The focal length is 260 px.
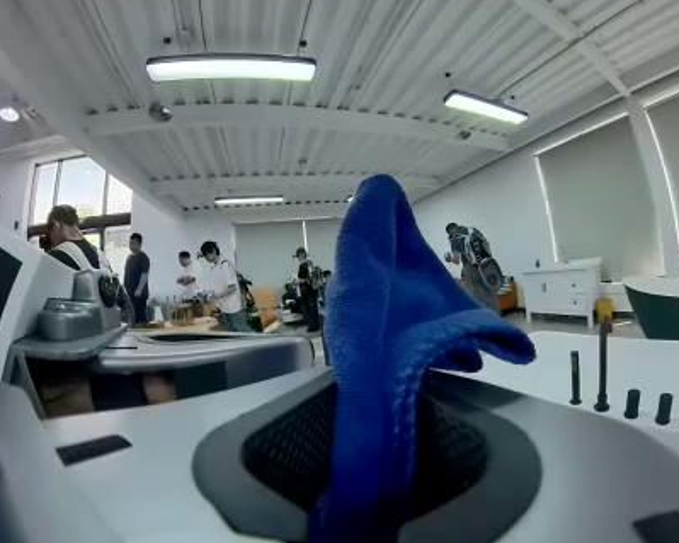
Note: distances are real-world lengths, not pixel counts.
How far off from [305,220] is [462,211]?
3103 millimetres

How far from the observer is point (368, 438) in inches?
2.88

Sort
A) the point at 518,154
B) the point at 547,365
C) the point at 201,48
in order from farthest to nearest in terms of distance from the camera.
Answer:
the point at 518,154 > the point at 201,48 > the point at 547,365

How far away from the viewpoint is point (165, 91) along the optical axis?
1874 millimetres

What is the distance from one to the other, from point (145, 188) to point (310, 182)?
8.958ft

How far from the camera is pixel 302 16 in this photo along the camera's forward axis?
1.333 metres

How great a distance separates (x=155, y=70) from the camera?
49.87 inches

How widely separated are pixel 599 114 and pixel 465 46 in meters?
2.323

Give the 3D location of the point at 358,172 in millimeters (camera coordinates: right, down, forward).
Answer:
(315, -1778, 4447)

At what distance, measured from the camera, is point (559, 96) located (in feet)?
6.752

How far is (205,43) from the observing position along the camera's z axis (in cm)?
144.6

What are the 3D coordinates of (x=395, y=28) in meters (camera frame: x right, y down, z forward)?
(0.379, -1.850, 1.446)

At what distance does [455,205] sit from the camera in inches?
185.83

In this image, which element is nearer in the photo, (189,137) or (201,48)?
(201,48)

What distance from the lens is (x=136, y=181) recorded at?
3222mm

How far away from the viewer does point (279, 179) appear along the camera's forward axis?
164.35 inches

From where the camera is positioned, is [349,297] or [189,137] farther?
[189,137]

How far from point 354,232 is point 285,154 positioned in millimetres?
3874

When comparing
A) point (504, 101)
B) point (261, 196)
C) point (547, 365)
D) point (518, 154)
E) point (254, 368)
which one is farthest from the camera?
point (261, 196)

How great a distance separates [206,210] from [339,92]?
136.47 inches

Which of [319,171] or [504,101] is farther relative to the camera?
[319,171]

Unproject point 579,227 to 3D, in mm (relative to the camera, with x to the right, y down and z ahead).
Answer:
(3310, -544, 2662)

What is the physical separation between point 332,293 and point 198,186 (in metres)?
4.637
